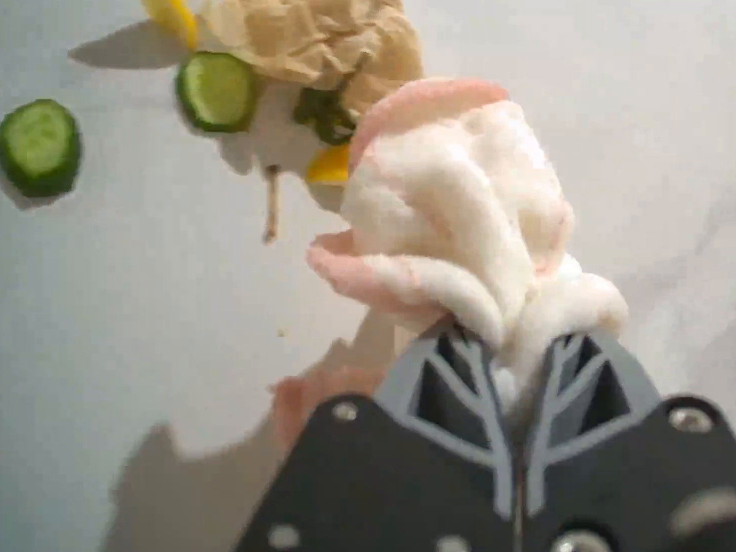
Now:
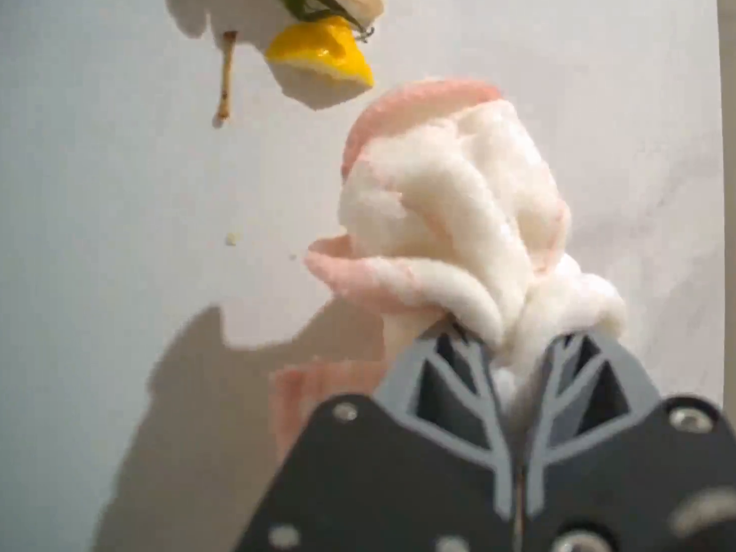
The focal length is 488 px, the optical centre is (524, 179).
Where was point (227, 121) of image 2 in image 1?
[274, 237]
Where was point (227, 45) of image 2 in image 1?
[271, 176]
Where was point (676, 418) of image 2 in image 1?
on the gripper
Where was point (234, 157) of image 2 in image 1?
[281, 266]
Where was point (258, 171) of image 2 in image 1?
[301, 275]
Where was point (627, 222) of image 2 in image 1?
[660, 273]
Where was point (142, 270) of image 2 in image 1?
[212, 362]
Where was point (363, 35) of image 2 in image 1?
hidden
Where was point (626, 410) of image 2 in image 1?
on the gripper
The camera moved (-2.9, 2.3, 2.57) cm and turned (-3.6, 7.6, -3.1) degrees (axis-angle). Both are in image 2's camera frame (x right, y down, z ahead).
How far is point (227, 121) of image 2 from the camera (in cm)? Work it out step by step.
In image 1: (274, 237)
Lens distortion: too large to triangulate
Depth by eye ~ 14.1 cm
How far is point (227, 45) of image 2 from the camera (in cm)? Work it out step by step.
In image 1: (271, 176)
Lens distortion: too large to triangulate
Depth by eye ~ 14.2 cm
